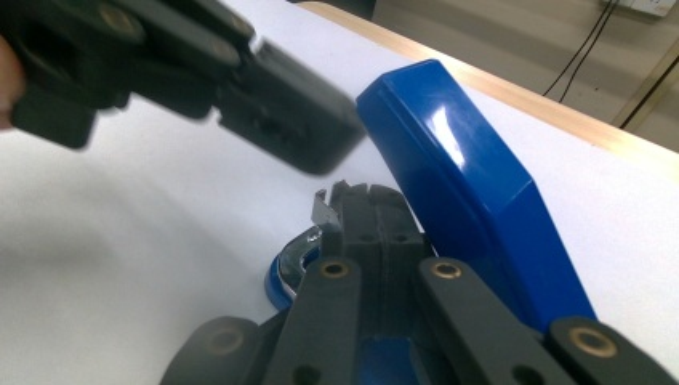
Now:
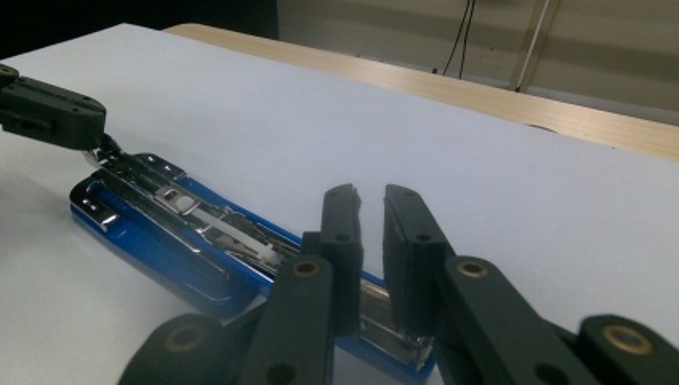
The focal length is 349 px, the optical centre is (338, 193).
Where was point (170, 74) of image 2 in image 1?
[333, 70]
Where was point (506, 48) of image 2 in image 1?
[614, 92]
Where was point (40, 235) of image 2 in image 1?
[227, 309]
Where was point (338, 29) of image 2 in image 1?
[430, 31]
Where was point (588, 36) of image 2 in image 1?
out of view
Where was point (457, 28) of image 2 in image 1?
[568, 57]
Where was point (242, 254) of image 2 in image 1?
out of view
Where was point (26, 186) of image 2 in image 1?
[191, 210]
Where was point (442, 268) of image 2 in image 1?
on the gripper
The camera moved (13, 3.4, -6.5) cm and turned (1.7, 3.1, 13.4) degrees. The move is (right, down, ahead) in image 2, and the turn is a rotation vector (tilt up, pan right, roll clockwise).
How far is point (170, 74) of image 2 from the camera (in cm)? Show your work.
Match in image 1: (333, 70)
Lens distortion: small
Corrected for the turn = (333, 70) rotated by (-1.7, -3.1, -13.4) degrees = (287, 88)
Parallax in x = 287 - 170 = 117 px
Pixels from centre = 287 - 338 = -51 px
Depth = (focal length * move right - pixels from centre * move ahead) / parallax = (349 * 13 - (-51) * (-6.5)) / 117 = (4537 - 331.5) / 117 = 4205.5 / 117 = 35.9 cm
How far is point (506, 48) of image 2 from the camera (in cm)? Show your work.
Match in image 1: (614, 92)
Lens distortion: small
Corrected for the turn = (614, 92) rotated by (-1.7, -3.1, -13.4) degrees = (554, 51)
Parallax in x = 554 - 506 = 48 px
Pixels from centre = 554 - 338 = 216 px
Depth = (focal length * move right - pixels from centre * move ahead) / parallax = (349 * 13 - 216 * (-6.5)) / 48 = (4537 - (-1404)) / 48 = 5941 / 48 = 123.8 cm
